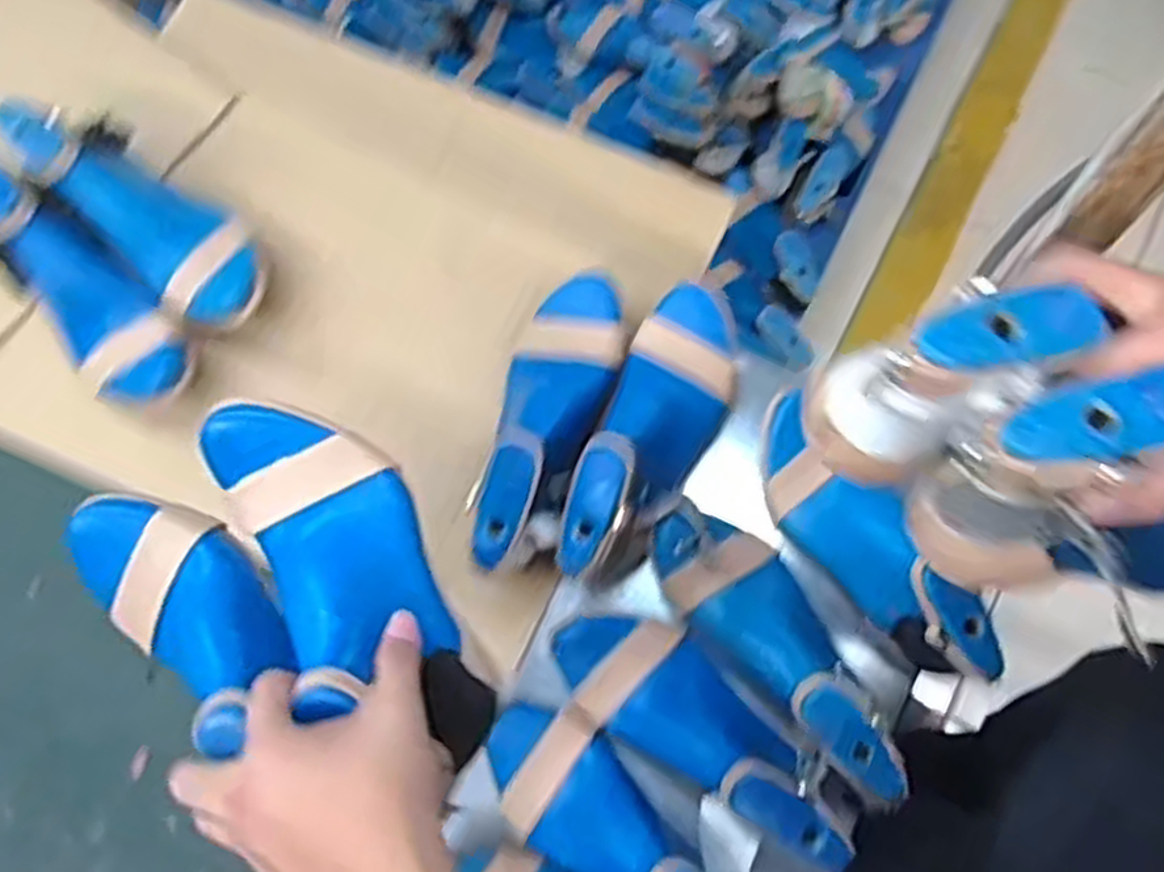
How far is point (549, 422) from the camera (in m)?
0.675
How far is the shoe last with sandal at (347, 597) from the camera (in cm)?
51.6
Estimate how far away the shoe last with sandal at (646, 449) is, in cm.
72.5
